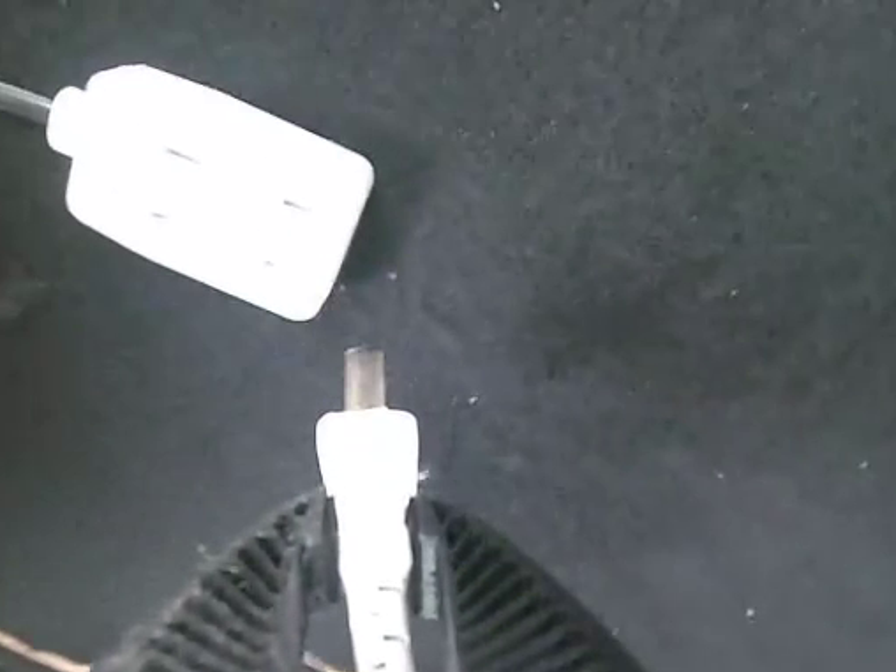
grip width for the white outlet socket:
32 millimeters.
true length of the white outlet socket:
58 millimeters.
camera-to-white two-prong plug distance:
129 millimeters.
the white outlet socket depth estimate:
140 millimeters.
